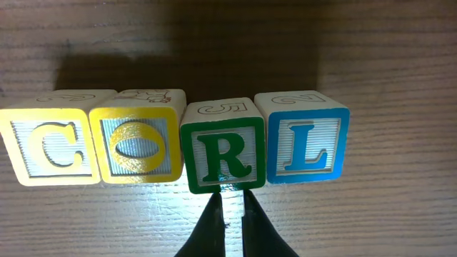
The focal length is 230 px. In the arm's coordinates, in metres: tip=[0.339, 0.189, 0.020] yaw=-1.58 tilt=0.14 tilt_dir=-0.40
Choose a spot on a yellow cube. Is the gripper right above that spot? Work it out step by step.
Yellow cube: pixel (136, 120)
Spot straight below the gripper: (223, 176)
Offset right in the image ≈ -0.030 m
Offset up in the image ≈ 0.040 m
Image right, in the arm's axes = (cos(yaw), sin(yaw)) = (cos(-1.58), sin(-1.58)) = (-0.009, -1.000)
Image up, in the arm's axes = (-sin(yaw), cos(yaw)) = (1.000, -0.009)
Move = offset right × image right + offset up × image up = -0.030 × (-0.009, -1.000) + 0.040 × (1.000, -0.009) = (0.040, 0.030) m
Goal = tip + move = (0.339, 0.189) + (0.040, 0.030) = (0.379, 0.219) m
Length of the move = √(0.040² + 0.030²) = 0.050 m
Lined up (within 0.02 m)? 0.050 ≥ 0.02, so no
